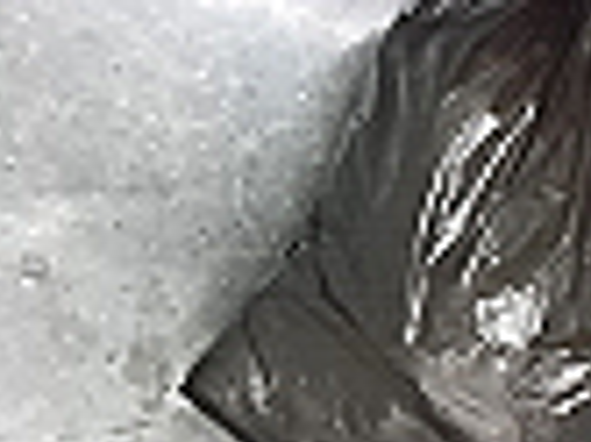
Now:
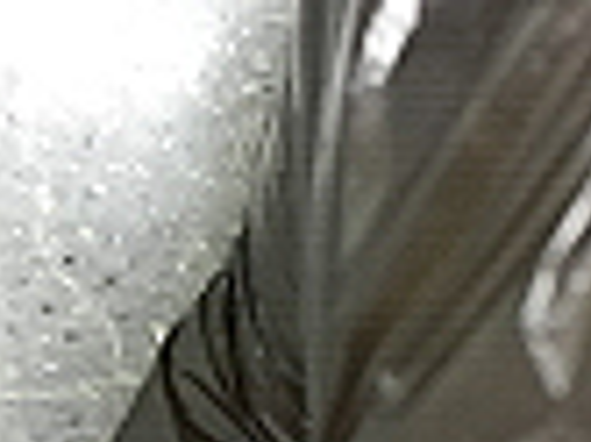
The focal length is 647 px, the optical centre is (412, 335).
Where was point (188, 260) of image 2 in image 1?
[272, 217]
